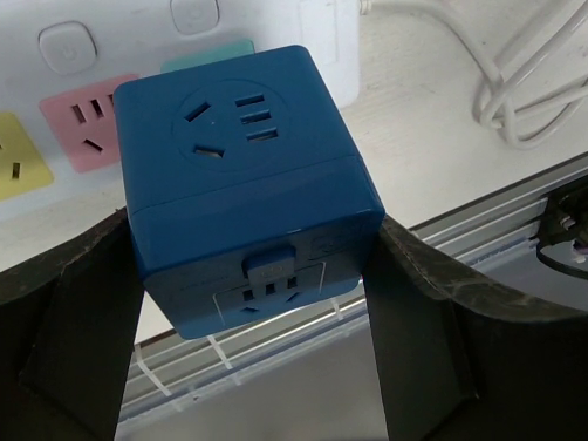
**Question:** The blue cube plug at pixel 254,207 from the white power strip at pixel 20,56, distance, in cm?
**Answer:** 9.1 centimeters.

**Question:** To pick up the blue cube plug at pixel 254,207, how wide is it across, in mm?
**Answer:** 57 millimeters.

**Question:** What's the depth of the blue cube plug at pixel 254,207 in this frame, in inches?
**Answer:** 4.2 inches.

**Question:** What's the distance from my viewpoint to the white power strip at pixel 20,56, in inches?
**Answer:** 5.5 inches.

